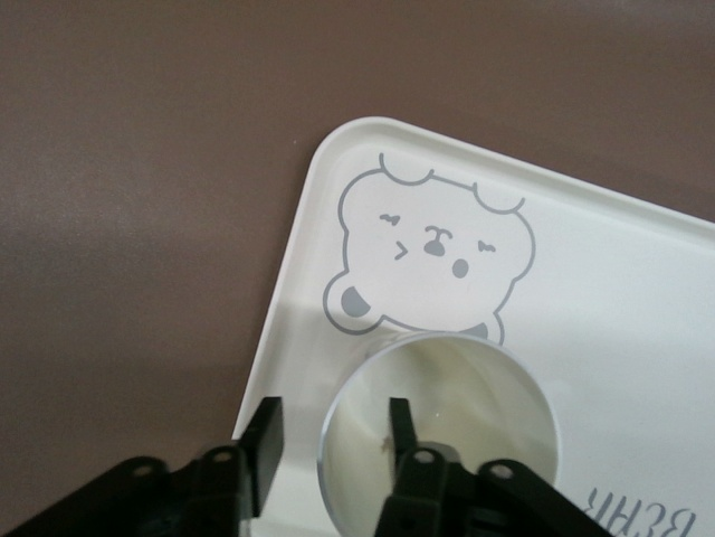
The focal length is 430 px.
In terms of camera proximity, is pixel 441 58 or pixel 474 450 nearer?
pixel 474 450

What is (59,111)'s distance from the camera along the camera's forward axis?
20.4 centimetres

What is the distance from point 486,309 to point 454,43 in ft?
0.458

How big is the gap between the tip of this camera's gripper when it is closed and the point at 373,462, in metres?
0.051

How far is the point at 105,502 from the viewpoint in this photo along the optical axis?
0.325 ft

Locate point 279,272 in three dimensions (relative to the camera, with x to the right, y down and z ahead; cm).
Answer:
(-3.7, 0.0, 19.9)

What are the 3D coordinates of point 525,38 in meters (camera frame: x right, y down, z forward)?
(0.088, -0.125, 0.229)

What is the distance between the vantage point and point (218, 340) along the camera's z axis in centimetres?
20.8

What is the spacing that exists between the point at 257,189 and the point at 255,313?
61 mm

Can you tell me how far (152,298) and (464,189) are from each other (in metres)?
0.162

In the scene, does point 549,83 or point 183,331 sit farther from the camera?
point 549,83

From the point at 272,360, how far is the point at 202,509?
0.381ft

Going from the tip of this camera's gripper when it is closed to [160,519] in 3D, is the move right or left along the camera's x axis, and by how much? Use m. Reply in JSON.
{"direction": "left", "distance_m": 0.039}

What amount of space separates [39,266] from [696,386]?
0.341 m

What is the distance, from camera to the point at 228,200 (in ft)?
0.691

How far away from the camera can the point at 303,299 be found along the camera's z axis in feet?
0.688

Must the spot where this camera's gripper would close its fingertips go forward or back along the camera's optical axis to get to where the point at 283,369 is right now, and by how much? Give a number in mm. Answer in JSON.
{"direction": "forward", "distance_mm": 43}

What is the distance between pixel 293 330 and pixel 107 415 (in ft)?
0.313

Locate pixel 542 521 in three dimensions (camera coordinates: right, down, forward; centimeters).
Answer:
(3.9, 5.3, 9.2)

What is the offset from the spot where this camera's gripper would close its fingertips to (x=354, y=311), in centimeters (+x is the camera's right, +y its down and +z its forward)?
(0.7, -4.4, 4.8)

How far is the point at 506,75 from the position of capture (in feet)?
0.746

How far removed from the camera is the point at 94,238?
204 mm

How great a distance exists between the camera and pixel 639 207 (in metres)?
0.225

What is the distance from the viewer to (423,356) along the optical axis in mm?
212

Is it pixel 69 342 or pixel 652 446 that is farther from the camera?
pixel 652 446
